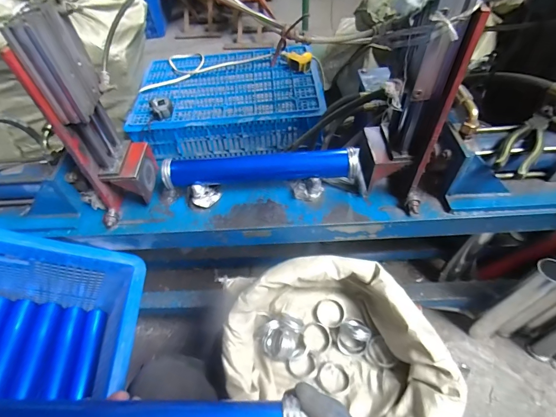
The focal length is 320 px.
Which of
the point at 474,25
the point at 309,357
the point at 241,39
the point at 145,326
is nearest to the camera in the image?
the point at 474,25

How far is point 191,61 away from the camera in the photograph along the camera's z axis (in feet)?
3.974

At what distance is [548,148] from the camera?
1.872ft

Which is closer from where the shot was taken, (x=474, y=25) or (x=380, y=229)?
(x=474, y=25)

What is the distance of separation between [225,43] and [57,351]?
1985 mm

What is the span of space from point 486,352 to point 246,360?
0.702m

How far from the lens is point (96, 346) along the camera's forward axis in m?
0.757

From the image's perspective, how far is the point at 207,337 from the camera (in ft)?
3.028

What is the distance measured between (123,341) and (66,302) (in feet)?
1.007

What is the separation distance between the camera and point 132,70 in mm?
1037

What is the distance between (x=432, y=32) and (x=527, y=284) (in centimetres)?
61.5

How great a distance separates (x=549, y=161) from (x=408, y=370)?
0.435m

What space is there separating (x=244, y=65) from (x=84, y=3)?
533 mm

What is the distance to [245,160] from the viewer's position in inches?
24.15

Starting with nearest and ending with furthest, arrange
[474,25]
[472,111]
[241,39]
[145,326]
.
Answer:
1. [474,25]
2. [472,111]
3. [145,326]
4. [241,39]

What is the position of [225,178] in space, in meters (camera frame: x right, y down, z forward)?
(-0.105, -0.060, 0.630)

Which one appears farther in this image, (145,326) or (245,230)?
(145,326)

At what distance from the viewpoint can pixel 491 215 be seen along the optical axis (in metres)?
0.591

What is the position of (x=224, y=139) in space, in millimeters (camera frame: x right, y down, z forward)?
(-180, -228, 1054)

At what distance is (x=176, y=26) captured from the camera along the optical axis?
234.8 centimetres

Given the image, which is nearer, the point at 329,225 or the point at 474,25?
the point at 474,25

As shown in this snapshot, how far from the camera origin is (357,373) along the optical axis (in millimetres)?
622

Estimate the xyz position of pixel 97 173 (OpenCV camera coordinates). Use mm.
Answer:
(-313, -61, 539)
